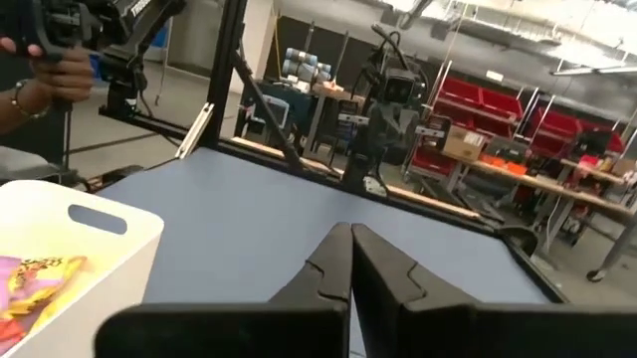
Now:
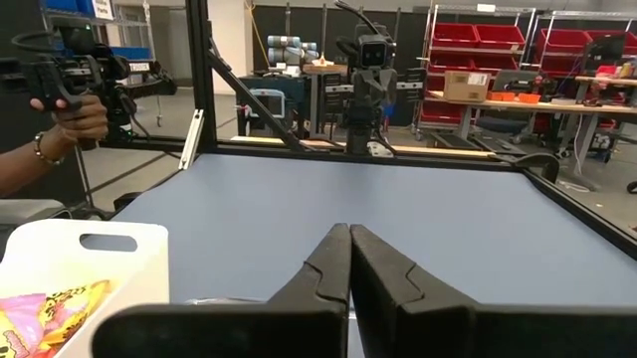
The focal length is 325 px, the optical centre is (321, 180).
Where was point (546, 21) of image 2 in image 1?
[545, 102]
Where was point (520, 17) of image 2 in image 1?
[522, 92]
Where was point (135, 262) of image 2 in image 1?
[121, 245]
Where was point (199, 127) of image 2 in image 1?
[205, 121]
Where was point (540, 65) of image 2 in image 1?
[532, 140]
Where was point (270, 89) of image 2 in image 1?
[276, 97]
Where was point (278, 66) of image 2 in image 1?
[289, 78]
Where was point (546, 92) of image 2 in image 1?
[533, 167]
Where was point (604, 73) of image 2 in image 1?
[587, 162]
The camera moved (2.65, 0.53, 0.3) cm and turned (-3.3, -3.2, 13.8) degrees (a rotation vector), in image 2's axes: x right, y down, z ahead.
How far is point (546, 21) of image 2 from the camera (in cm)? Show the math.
In image 1: (545, 102)
Lens distortion: small
Without the rotation = (545, 102) rotated by (3.3, 3.2, -13.8) degrees = (548, 21)
Parallax in x = 548 − 546 = 2 px, too small to triangulate
Depth by eye ≈ 381.8 cm
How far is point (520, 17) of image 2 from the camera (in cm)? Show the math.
In image 1: (522, 92)
Lens distortion: small
Without the rotation = (522, 92) rotated by (3.3, 3.2, -13.8) degrees = (522, 17)
Parallax in x = 522 − 520 = 2 px, too small to triangulate
Depth by eye ≈ 386.8 cm
